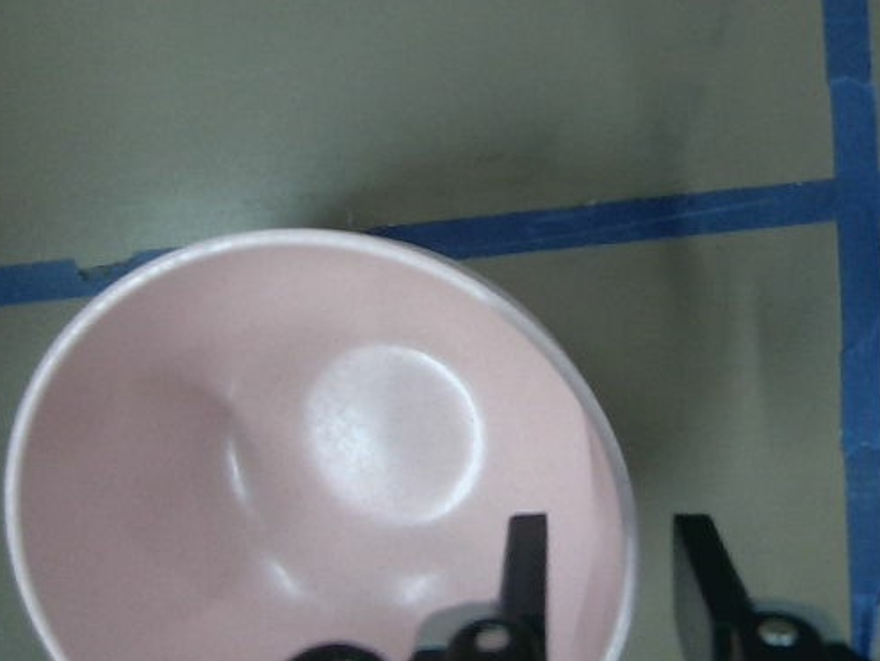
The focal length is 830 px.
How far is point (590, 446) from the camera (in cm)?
17.0
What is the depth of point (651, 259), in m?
0.198
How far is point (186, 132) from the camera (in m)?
0.200
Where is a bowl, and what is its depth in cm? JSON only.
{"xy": [285, 435], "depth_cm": 19.8}
